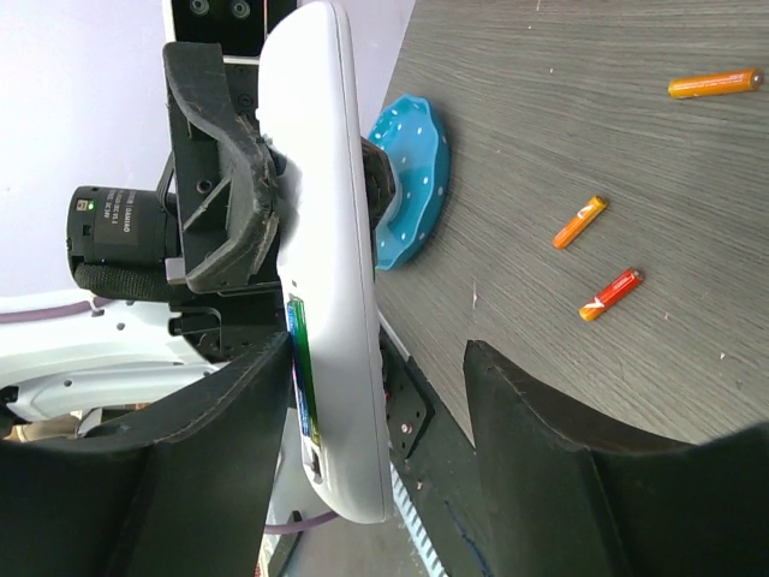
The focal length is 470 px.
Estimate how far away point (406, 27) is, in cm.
62.0
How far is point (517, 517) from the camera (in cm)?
8.9
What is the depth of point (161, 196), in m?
0.250
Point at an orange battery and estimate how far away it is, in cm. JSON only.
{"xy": [594, 207], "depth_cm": 29.7}
